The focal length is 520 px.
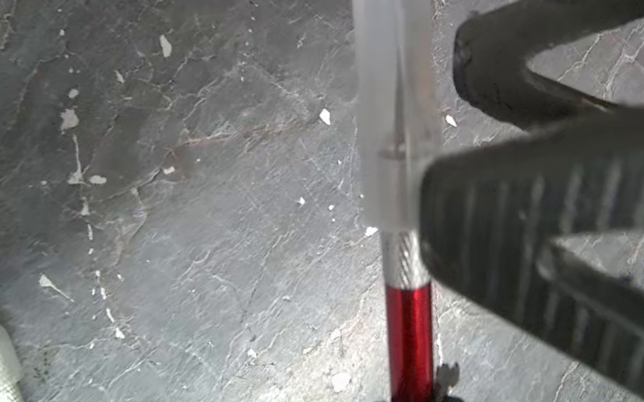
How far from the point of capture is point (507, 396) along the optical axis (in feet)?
0.78

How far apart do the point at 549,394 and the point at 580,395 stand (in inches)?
0.83

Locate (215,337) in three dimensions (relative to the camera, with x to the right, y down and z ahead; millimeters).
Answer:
(-35, 43, 198)

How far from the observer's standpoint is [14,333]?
18.1 centimetres

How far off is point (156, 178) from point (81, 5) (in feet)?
0.19

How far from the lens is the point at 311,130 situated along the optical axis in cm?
20.6

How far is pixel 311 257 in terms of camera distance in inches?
8.17

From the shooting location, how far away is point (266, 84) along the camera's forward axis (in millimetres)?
200

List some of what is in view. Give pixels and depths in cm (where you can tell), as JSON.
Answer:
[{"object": "carving knife", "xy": [411, 336], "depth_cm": 7.3}, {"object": "translucent protective cap", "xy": [392, 61]}]

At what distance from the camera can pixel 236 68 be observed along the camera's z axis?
0.20 m

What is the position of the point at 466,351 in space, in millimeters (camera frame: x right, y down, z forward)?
(65, 61, 230)

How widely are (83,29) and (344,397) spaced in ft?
0.51

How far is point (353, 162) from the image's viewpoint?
0.21m

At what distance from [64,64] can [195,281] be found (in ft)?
0.26

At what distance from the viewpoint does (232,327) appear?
20.0 cm
